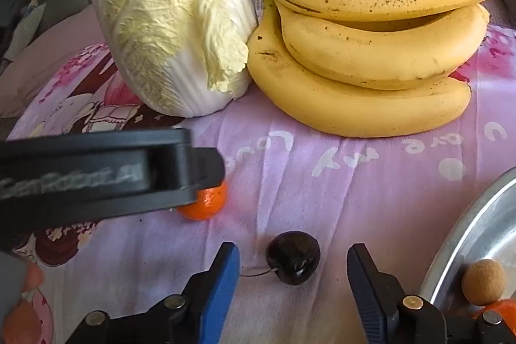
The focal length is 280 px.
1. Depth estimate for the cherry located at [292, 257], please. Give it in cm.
About 13.6 centimeters
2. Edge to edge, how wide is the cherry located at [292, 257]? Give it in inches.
About 1.1 inches
